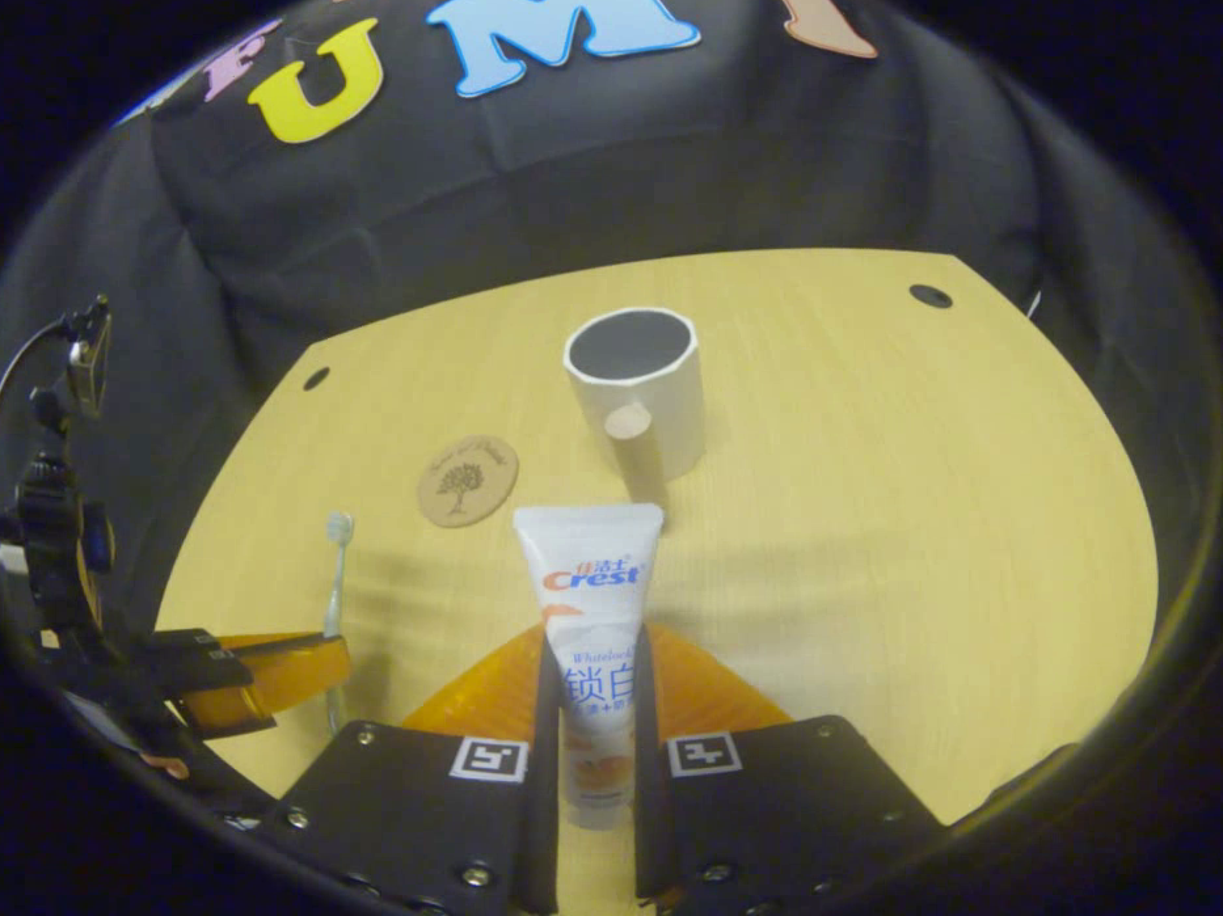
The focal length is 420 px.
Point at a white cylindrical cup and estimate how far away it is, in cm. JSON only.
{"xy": [628, 354], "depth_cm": 27.3}
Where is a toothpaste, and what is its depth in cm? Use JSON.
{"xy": [587, 544], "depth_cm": 13.0}
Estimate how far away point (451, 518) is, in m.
0.30
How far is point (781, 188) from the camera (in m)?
0.41
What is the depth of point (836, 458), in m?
0.25
